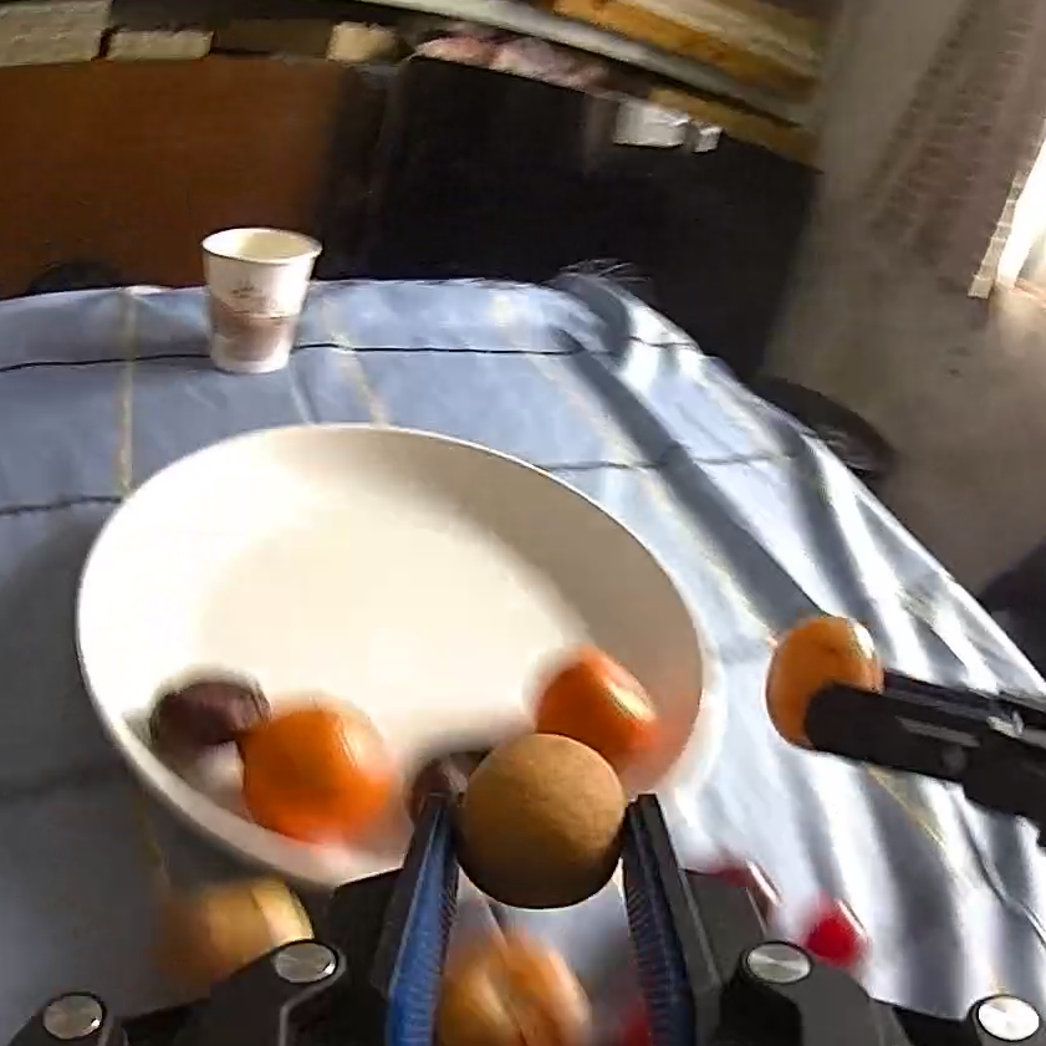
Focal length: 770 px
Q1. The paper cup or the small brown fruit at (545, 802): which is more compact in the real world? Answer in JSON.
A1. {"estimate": "small brown fruit"}

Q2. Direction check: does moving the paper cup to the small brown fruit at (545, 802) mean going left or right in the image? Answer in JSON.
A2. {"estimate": "right"}

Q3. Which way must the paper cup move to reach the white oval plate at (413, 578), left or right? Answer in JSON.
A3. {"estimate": "right"}

